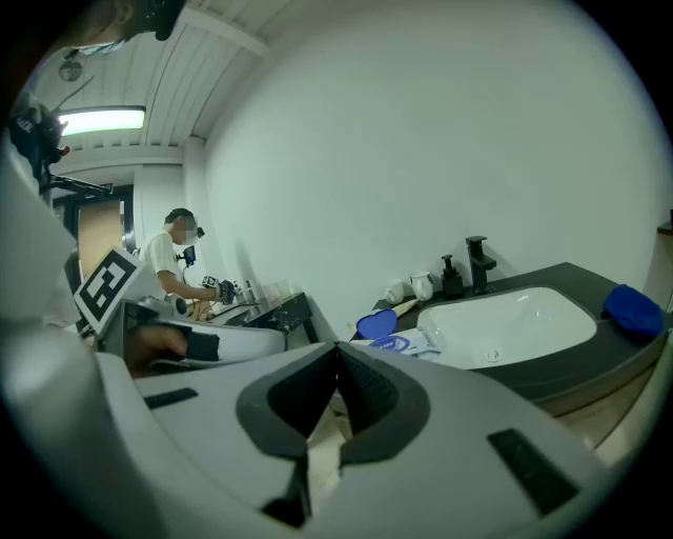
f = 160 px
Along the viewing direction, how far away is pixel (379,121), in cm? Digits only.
48.6
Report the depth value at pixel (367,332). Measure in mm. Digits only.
384
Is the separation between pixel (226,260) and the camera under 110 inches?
Yes
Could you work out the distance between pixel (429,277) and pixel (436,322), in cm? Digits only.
16.4
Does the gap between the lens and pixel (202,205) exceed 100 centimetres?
Yes
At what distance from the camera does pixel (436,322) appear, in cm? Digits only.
37.7
